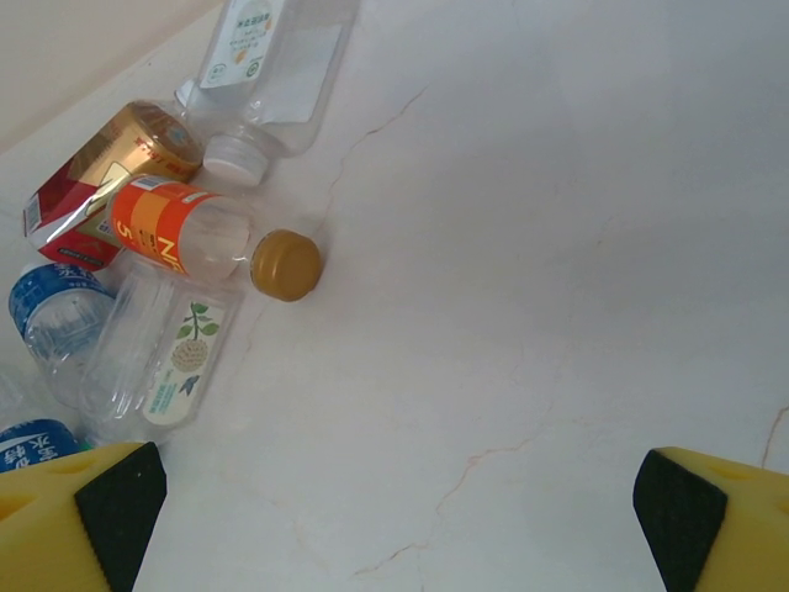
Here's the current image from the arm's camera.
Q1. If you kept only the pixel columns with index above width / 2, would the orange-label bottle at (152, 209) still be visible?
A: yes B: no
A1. B

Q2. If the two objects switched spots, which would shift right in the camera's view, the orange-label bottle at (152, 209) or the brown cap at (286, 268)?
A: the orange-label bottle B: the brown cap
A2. A

